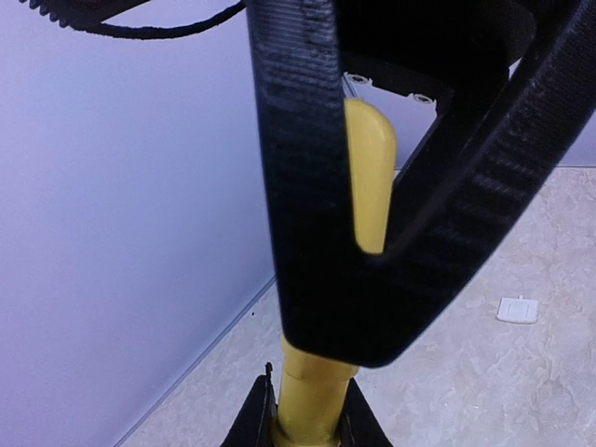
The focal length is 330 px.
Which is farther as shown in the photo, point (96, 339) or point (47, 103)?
point (96, 339)

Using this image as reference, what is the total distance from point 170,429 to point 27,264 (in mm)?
343

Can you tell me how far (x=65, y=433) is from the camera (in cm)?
40.4

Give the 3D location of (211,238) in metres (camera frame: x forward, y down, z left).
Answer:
(0.585, 0.027, 0.159)

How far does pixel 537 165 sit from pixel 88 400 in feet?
2.149

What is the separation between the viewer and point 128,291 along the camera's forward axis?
494 millimetres

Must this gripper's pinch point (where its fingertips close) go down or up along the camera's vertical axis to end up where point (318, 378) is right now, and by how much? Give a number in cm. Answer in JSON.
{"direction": "up", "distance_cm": 1.9}

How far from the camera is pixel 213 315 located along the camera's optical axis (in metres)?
0.594

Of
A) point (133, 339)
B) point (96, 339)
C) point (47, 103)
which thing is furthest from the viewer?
point (133, 339)

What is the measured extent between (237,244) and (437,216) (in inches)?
23.36

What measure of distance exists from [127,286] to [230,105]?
377 mm

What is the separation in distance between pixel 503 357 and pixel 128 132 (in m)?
0.610

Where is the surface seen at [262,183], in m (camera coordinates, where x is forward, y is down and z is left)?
(0.644, -0.079, 0.073)

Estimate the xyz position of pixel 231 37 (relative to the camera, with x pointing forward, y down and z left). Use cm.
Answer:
(57.4, -37.0, 13.4)

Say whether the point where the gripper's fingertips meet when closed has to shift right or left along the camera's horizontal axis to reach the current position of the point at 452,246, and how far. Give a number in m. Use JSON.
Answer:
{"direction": "right", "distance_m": 0.020}

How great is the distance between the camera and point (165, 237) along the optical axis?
0.531m

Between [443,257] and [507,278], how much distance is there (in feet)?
1.339

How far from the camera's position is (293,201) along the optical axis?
45mm

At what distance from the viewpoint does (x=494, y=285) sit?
14.38 inches

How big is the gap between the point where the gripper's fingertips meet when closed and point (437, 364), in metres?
0.299

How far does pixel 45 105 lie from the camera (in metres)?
0.384

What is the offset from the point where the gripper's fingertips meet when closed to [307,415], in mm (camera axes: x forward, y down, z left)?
(-28, -7, -1)

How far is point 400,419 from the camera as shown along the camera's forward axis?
0.296m

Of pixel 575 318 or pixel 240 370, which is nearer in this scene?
pixel 575 318

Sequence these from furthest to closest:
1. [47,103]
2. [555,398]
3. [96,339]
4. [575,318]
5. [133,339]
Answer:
[133,339] → [96,339] → [47,103] → [575,318] → [555,398]

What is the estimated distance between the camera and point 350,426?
0.066 meters

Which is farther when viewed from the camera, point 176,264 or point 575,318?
point 176,264
